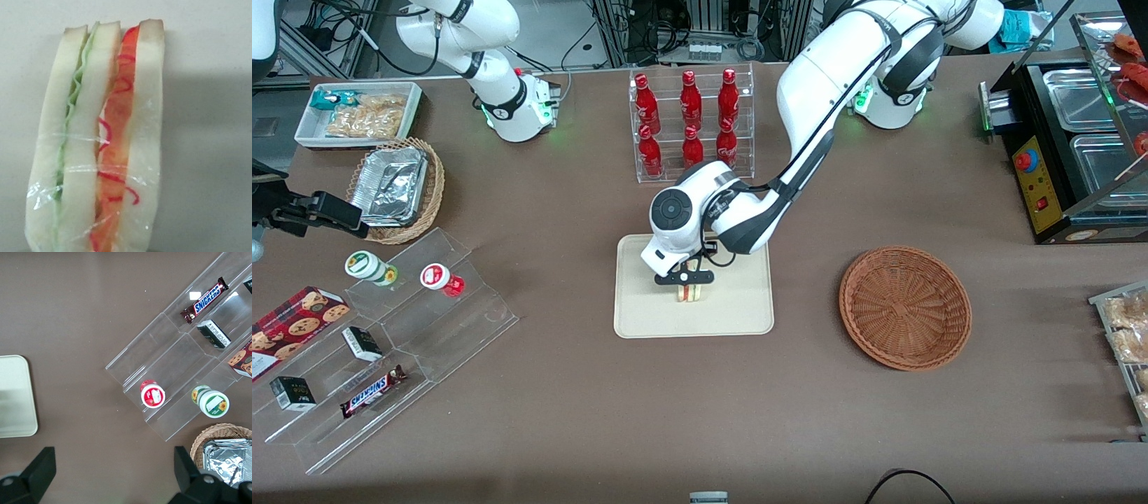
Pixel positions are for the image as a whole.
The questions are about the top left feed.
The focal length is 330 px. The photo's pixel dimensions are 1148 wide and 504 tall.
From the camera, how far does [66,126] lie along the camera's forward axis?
124 millimetres

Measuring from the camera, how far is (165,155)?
0.646 feet

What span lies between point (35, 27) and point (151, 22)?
66mm

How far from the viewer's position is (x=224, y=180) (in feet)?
0.661

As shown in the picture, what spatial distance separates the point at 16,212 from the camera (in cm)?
21.1

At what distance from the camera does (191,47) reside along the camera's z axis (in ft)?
0.588

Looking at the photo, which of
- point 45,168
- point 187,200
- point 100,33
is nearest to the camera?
point 45,168

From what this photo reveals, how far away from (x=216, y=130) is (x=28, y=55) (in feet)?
0.381

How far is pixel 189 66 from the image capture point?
182 millimetres

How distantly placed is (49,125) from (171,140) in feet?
0.295

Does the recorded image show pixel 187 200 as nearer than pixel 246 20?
No

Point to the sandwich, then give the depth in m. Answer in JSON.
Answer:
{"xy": [99, 161], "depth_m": 0.116}

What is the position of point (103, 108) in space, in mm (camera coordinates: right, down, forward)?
(-9, -7, 126)

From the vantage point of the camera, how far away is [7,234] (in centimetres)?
21.6

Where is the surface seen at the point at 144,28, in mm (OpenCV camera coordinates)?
(9, -45, 152)

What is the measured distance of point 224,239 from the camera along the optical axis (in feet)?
0.700

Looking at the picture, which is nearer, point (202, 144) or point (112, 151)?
point (112, 151)

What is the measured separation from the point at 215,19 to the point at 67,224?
131 mm
